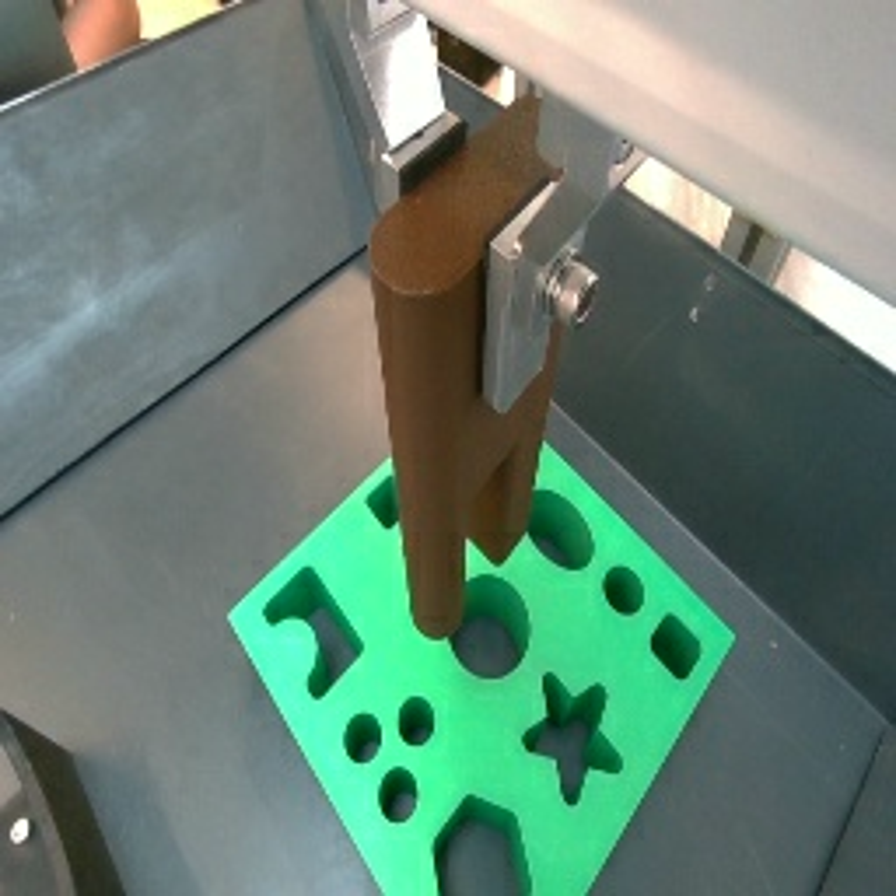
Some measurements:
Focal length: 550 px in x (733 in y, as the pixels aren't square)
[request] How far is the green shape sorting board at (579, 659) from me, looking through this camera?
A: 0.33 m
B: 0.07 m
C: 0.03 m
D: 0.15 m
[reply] A
